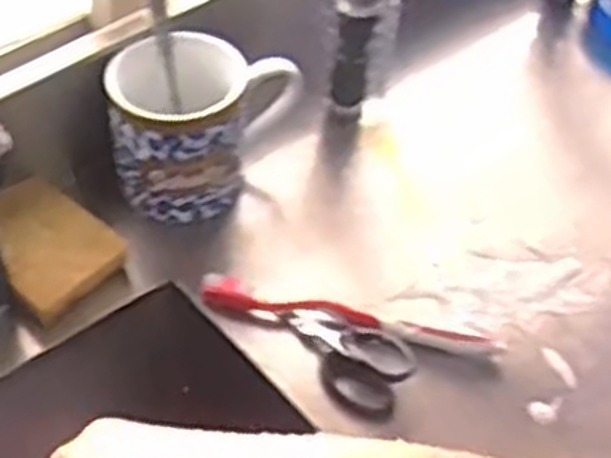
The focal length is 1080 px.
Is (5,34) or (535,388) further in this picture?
(5,34)

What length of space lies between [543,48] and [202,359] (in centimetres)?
43.4

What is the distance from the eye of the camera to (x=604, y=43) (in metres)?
0.926

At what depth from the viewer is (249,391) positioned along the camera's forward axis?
28.05 inches

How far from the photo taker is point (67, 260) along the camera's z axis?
2.214 ft

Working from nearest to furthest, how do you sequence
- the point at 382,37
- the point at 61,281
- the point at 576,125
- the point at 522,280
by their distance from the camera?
the point at 61,281, the point at 522,280, the point at 382,37, the point at 576,125

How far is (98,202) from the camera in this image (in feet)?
2.538

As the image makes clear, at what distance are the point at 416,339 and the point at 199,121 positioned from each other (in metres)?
0.193

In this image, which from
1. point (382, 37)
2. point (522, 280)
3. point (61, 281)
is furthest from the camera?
point (382, 37)

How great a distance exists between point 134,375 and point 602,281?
313 mm

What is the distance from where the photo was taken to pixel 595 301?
0.738 meters

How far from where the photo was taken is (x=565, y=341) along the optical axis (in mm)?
707

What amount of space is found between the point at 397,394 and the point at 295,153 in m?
0.274

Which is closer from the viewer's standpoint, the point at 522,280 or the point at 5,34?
the point at 522,280

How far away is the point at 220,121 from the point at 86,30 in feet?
0.743

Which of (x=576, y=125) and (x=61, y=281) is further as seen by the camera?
(x=576, y=125)

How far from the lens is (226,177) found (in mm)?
725

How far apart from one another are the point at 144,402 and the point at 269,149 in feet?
0.851

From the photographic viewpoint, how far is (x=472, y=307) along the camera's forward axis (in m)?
0.720

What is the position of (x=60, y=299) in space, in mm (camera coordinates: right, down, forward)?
(-154, 45, 663)

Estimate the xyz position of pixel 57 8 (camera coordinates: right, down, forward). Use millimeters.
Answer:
(-200, -179, 851)

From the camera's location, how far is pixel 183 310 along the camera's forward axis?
2.333 ft

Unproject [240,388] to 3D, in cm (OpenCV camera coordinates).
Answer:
(-4.4, 10.5, 71.3)
